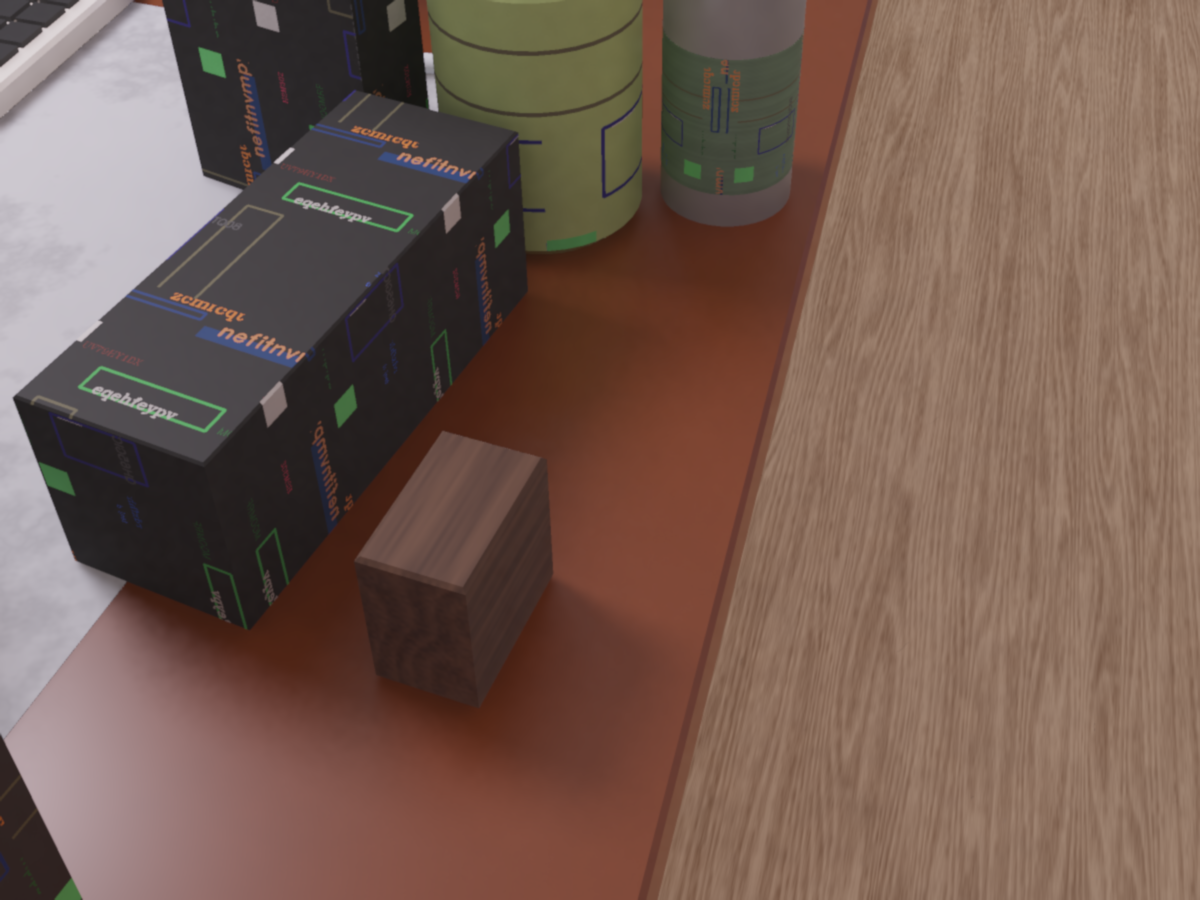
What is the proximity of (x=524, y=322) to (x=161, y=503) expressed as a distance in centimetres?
17.5

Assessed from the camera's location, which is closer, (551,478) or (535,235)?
(551,478)

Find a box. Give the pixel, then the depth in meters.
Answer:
(281, 355), 0.445 meters

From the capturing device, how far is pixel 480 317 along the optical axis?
1.795 feet

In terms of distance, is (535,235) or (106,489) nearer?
(106,489)

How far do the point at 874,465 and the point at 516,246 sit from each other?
1147mm

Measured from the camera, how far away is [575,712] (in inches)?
17.33

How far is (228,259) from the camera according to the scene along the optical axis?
18.86 inches

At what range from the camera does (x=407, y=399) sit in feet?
1.684

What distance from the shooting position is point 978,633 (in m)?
1.484

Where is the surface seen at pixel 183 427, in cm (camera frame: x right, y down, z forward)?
(-11.6, -0.6, 42.4)

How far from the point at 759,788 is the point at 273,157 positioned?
0.905 m

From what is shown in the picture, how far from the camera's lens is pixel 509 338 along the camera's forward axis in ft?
1.841

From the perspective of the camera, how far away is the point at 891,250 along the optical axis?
1.928 m

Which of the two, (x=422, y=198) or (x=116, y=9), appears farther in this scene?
(x=116, y=9)

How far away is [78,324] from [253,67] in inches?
4.64

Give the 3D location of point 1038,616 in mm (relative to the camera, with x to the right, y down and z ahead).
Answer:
(432, 164, 1498)

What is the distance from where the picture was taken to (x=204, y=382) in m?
0.437
